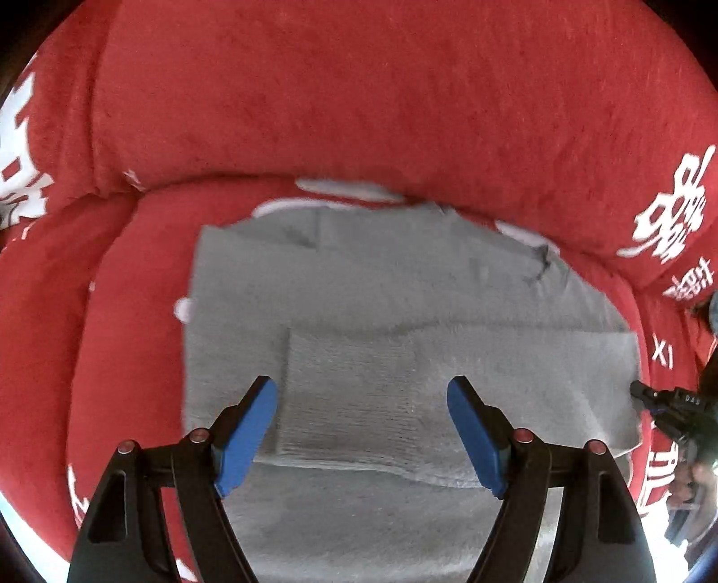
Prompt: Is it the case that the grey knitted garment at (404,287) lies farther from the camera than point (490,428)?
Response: yes

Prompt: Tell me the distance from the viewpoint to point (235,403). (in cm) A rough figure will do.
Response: 14 cm

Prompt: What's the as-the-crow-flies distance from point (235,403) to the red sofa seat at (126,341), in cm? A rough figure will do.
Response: 11 cm

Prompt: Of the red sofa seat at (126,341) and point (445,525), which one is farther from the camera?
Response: the red sofa seat at (126,341)

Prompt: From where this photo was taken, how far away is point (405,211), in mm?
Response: 218 mm

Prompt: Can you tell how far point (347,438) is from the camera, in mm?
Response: 146 mm

